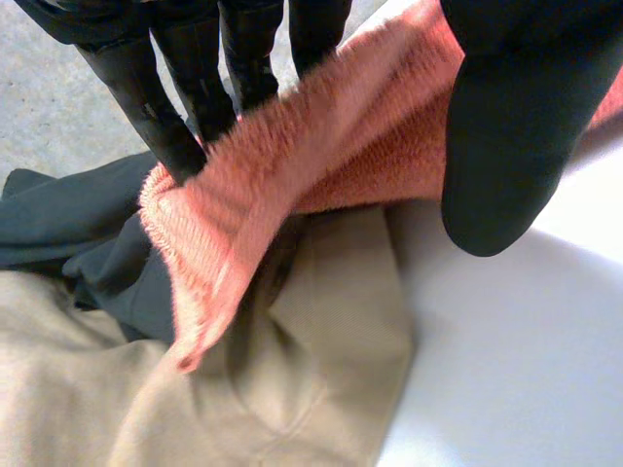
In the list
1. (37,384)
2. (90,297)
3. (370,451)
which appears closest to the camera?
(370,451)

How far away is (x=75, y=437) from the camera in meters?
0.145

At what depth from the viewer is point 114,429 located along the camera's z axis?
15.4 centimetres

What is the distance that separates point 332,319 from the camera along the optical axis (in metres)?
0.135

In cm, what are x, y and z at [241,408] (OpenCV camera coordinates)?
(-2.5, 6.2, 13.7)

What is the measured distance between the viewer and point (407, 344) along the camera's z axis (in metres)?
0.125

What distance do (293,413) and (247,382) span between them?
0.022 metres

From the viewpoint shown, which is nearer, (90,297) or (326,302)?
(326,302)

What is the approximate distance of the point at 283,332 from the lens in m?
0.146

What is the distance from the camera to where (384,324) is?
12.9 cm

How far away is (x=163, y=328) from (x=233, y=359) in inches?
1.76

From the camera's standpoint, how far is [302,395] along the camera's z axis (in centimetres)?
13.3

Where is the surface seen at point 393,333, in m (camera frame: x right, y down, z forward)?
(0.027, 0.032, 0.127)

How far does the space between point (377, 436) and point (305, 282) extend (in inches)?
2.25

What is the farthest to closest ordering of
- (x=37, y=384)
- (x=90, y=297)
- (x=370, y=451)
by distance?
(x=90, y=297) → (x=37, y=384) → (x=370, y=451)

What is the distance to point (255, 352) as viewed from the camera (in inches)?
5.77

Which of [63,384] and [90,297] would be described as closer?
[63,384]

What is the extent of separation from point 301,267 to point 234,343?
0.132ft

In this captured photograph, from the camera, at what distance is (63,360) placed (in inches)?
6.76

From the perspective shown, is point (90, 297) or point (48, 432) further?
point (90, 297)

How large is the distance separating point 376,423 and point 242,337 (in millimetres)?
61

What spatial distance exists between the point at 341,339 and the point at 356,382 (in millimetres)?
15

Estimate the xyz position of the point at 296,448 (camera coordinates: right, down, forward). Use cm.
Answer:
(-0.5, 6.8, 12.2)
